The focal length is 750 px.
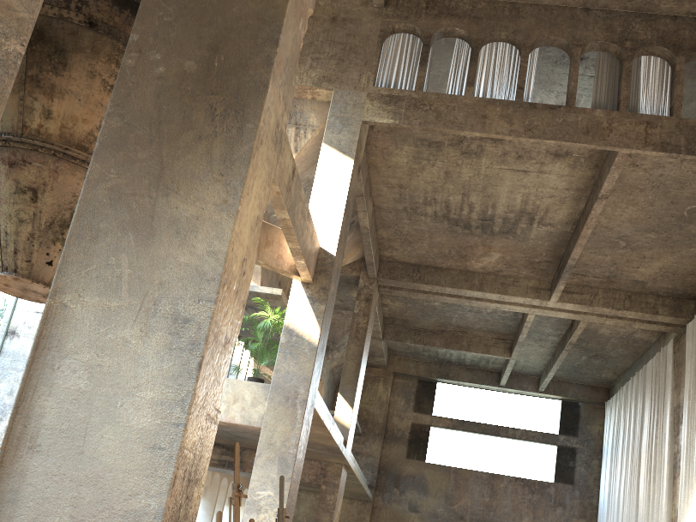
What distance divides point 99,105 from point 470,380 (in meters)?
22.2

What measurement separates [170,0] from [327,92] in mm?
8165

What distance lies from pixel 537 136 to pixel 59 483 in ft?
34.1

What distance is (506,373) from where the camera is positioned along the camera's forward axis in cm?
2602

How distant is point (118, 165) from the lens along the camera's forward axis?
519 cm

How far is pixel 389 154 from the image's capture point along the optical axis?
15.3 meters

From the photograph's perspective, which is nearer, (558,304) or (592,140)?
(592,140)

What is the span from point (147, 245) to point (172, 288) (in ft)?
1.18

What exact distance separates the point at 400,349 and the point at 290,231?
17650 mm

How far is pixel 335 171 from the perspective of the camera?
13.0m

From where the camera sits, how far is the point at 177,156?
17.0 ft

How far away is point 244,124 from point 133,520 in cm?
266

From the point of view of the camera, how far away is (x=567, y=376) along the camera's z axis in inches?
1062

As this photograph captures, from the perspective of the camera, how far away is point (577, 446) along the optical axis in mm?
26874

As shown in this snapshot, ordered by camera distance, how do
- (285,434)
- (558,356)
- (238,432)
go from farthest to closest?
(558,356) → (238,432) → (285,434)

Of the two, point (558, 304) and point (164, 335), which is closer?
point (164, 335)

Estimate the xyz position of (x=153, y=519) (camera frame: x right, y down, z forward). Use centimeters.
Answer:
(-111, 148, 422)

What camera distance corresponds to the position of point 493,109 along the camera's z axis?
13162 millimetres

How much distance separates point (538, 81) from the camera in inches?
753

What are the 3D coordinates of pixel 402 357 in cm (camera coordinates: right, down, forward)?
(208, 369, 2848)

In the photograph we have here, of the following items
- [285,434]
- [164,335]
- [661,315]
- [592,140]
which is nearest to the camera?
[164,335]

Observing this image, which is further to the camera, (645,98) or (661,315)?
(661,315)

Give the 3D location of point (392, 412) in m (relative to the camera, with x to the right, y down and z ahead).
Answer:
(1.66, 5.72, 28.00)
